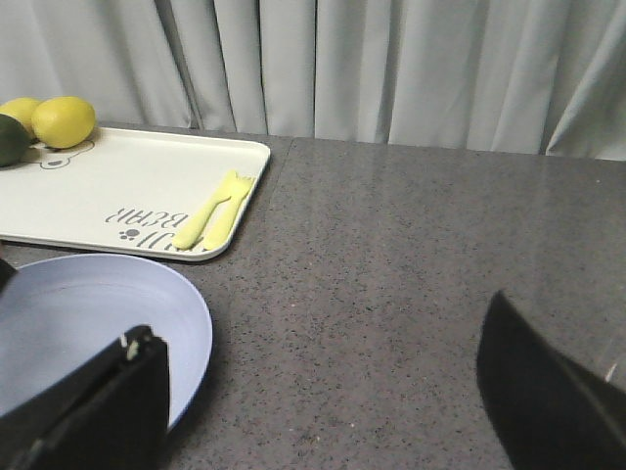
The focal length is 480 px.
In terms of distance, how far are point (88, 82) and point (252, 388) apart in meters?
0.587

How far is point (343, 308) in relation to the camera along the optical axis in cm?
42.7

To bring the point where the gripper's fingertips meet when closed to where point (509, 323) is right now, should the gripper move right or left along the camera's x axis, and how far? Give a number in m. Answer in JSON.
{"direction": "right", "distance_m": 0.040}

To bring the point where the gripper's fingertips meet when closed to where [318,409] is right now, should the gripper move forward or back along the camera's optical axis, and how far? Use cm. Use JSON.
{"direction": "forward", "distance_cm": 22.7}

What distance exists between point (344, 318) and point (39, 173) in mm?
435

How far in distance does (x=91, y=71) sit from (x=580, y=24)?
676 mm

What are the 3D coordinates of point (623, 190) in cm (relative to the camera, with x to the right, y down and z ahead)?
(40.1, -4.2, 62.2)

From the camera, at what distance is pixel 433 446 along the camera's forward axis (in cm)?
32.4

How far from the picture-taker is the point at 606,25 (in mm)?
600

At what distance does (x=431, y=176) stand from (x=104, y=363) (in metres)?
0.586

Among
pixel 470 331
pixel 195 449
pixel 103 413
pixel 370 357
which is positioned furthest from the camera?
pixel 470 331

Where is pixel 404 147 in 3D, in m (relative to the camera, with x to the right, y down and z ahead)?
(0.139, -0.112, 0.711)

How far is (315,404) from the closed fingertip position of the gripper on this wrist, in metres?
0.250

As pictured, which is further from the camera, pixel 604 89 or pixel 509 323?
pixel 604 89

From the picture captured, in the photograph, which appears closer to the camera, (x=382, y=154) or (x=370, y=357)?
(x=370, y=357)

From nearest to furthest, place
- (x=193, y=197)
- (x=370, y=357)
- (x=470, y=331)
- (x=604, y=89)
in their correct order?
1. (x=370, y=357)
2. (x=470, y=331)
3. (x=193, y=197)
4. (x=604, y=89)

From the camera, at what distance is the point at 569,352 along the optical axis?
395 mm

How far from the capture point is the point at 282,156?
67.4 centimetres

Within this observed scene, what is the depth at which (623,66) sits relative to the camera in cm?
62.9

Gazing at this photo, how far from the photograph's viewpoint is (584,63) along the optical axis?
0.635m

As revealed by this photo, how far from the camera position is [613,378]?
37.4 centimetres

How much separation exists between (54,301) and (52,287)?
0.039ft

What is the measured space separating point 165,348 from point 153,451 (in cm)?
2.3

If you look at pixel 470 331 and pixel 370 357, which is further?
pixel 470 331

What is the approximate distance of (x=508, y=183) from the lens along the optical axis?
0.628 m

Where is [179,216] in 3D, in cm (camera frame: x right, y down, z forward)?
(-14.4, -0.7, 53.3)

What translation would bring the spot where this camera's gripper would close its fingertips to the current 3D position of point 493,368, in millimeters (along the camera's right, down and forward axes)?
(37, 0, -10)
